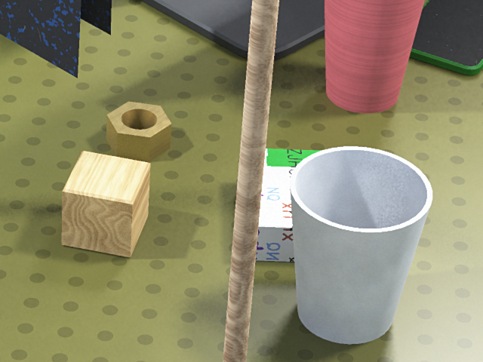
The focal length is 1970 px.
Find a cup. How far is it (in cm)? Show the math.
Position in the image: (350, 260)
Edge pixels: (358, 147), (370, 341)
Apparent size = sqrt((370 - 358)^2 + (341 - 147)^2) = 194 px
Real size ≈ 11.7 cm
Distance from the camera = focal length * real size / apparent size = 1970 * 11.7 / 194 = 118.8 cm
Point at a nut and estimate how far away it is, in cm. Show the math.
Position in the image: (138, 131)
Edge pixels: (107, 127), (169, 135)
Apparent size = sqrt((169 - 107)^2 + (135 - 127)^2) = 63 px
Real size ≈ 4.3 cm
Distance from the camera = focal length * real size / apparent size = 1970 * 4.3 / 63 = 134.5 cm
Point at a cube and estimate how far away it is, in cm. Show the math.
Position in the image: (106, 204)
Edge pixels: (96, 251), (113, 156)
Apparent size = sqrt((113 - 96)^2 + (251 - 156)^2) = 97 px
Real size ≈ 6.1 cm
Distance from the camera = focal length * real size / apparent size = 1970 * 6.1 / 97 = 123.9 cm
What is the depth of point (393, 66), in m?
1.370
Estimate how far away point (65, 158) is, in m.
1.325
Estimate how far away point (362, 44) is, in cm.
135.1
